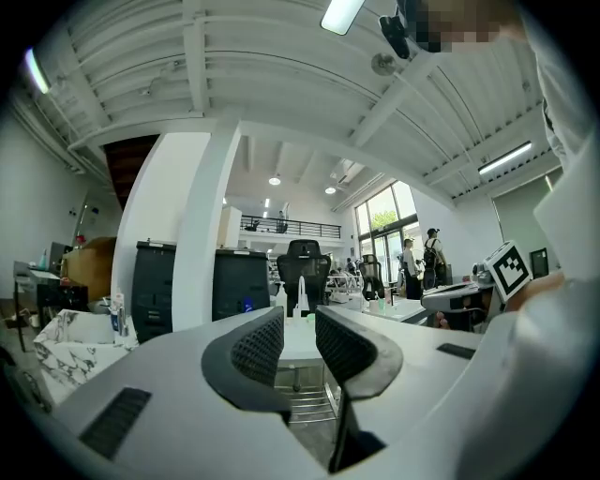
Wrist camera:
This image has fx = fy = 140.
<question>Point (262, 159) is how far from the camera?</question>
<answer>The depth of point (262, 159) is 6602 mm.</answer>
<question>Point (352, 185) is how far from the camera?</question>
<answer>The depth of point (352, 185) is 7125 mm.</answer>
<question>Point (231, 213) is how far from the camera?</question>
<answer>The depth of point (231, 213) is 2255 mm.</answer>
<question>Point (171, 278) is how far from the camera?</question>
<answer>The depth of point (171, 278) is 944 mm.</answer>
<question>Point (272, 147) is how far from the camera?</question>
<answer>The depth of point (272, 147) is 5906 mm.</answer>
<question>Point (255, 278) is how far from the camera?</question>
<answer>The depth of point (255, 278) is 1219 mm.</answer>
